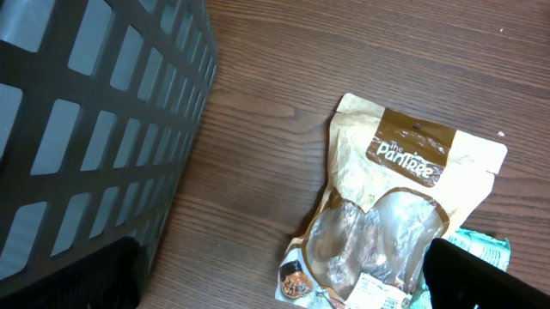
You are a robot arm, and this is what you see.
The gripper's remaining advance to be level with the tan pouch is 17.1 centimeters.
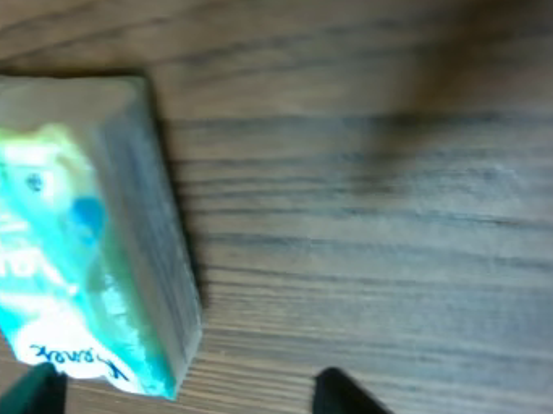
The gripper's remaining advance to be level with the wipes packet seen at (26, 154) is 1.4 centimeters.
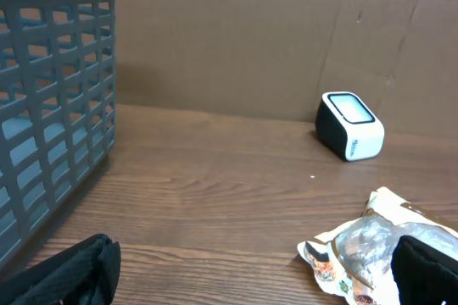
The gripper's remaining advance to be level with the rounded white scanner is 37.5 centimeters.
